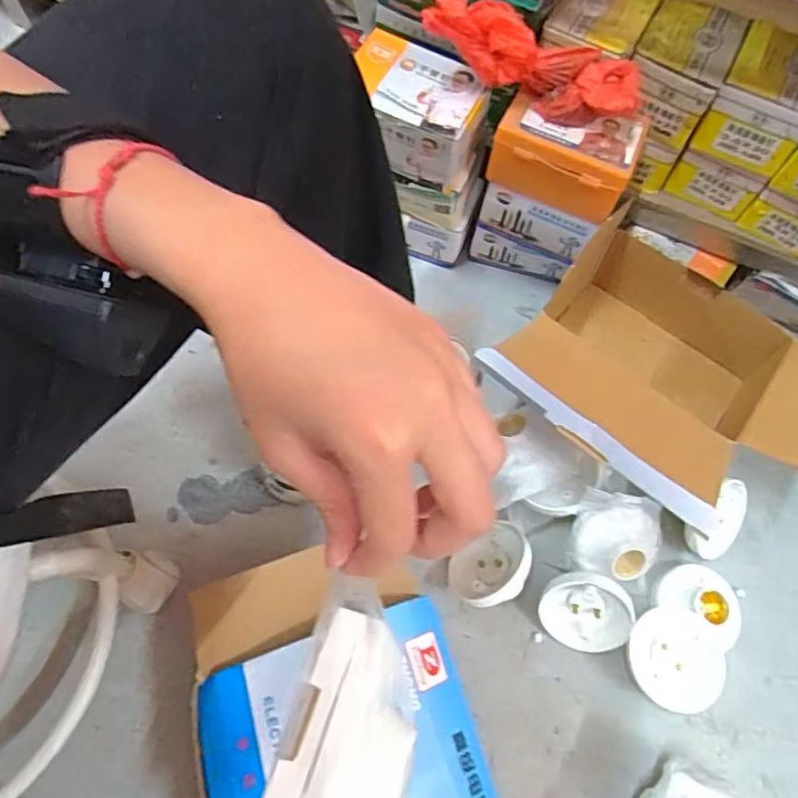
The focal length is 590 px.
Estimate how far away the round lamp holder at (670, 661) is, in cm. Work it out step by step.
Edge pixels: (676, 612), (676, 715)
Physical size ≈ 9.0 cm
Size in pixels = 715 − 612 = 103 px
Depth = focal length × physical size ÷ size in pixels = 590 × 9.0 ÷ 103 = 51.6 cm
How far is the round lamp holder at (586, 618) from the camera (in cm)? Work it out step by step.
Edge pixels: (537, 612), (635, 613)
Physical size ≈ 8.6 cm
Size in pixels = √((635 − 537)² + (613 − 612)²) = 98 px
Depth = focal length × physical size ÷ size in pixels = 590 × 8.6 ÷ 98 = 51.8 cm
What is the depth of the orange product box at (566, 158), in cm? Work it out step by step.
Edge pixels: (496, 129), (632, 176)
Physical size ≈ 13.5 cm
Size in pixels = √((632 − 496)² + (176 − 129)²) = 144 px
Depth = focal length × physical size ÷ size in pixels = 590 × 13.5 ÷ 144 = 55.3 cm
